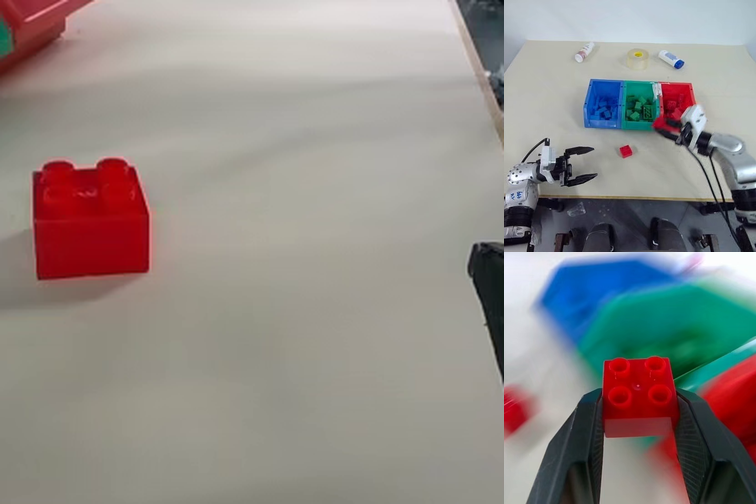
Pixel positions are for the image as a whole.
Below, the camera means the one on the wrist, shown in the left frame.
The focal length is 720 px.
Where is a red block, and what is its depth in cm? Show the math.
Position in the image: (89, 217)
Edges: (34, 221), (150, 214)
Apparent size = sqrt((150 - 34)^2 + (221 - 214)^2) = 116 px
Actual size: about 3.2 cm
Depth = focal length * actual size / apparent size = 720 * 3.2 / 116 = 19.9 cm
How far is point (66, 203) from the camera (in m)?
0.197
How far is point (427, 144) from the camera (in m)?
0.291
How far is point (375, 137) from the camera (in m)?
0.296
